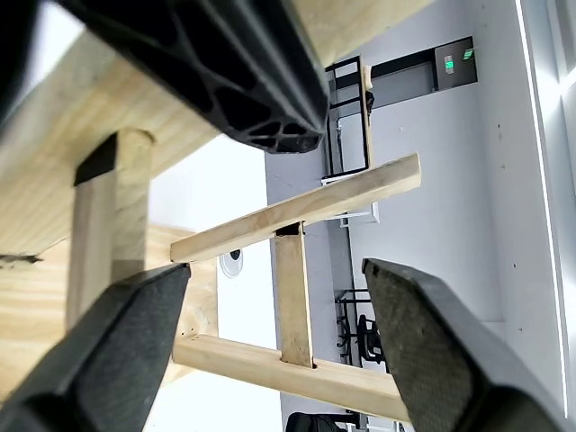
Question: Pixel [280, 361] vs pixel [227, 284]: is the first one nearer the camera? Format: JSON
Answer: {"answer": true}

Question: What distance is pixel [13, 190] from the camera at (inches)? Format: JSON
Answer: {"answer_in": 4.1}

Question: Give the depth of pixel [225, 415] relative to the camera. In inches, please. Format: JSON
Answer: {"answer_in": 13.2}

Question: What's the depth of pixel [49, 204] in this frame (inches)? Format: JSON
Answer: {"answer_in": 4.4}

Question: Distance from camera to pixel [210, 233] minus distance to pixel [131, 281]: what is it (inches)? Format: JSON
Answer: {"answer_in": 6.6}

